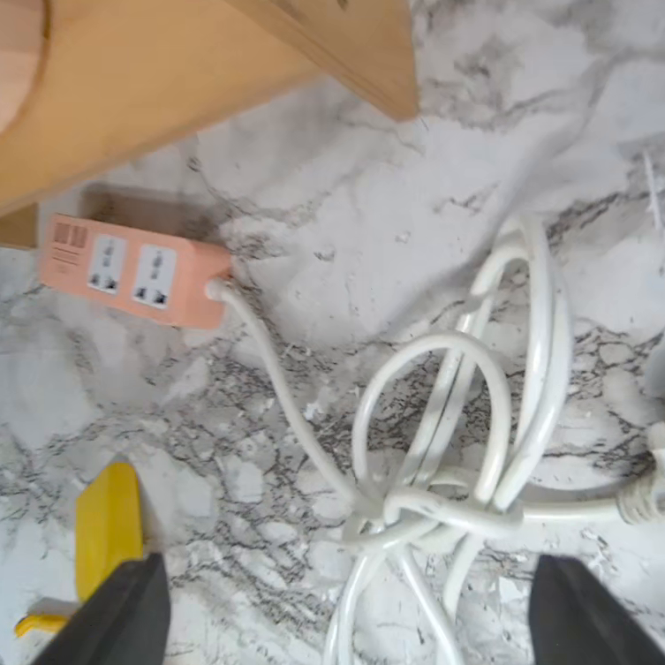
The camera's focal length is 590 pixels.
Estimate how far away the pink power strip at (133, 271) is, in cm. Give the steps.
Real span ≈ 4.8 cm
Edges: (124, 310), (143, 230)
Apparent span = √((143 - 124)² + (310 - 230)²) = 82 px
Depth = focal length × real span / apparent span = 590 × 4.8 / 82 = 34.5 cm
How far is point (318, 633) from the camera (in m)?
0.300
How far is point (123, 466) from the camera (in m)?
0.389
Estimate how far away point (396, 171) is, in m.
0.308
